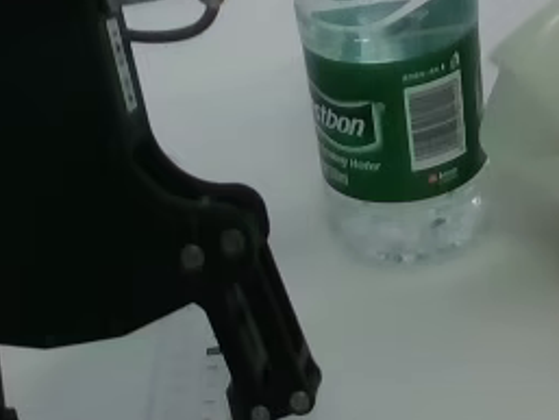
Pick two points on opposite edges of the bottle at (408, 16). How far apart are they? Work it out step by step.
True span ≈ 5.7 cm
Opposite edges: (299, 26), (476, 10)
Span in the image = sqrt((476 - 299)^2 + (26 - 10)^2) = 178 px
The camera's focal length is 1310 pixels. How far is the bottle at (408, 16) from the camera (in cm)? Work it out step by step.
Depth = focal length * true span / span in the image = 1310 * 5.7 / 178 = 41.9 cm
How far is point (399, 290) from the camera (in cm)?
45.7
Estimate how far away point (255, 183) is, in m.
0.53
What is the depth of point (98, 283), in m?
0.30
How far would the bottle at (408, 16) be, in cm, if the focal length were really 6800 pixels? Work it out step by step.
Depth = focal length * true span / span in the image = 6800 * 5.7 / 178 = 217.8 cm
